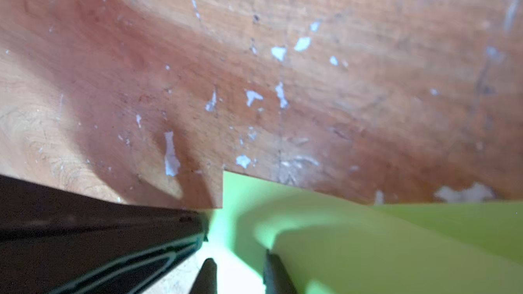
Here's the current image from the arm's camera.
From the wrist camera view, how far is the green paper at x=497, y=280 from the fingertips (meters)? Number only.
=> 0.072
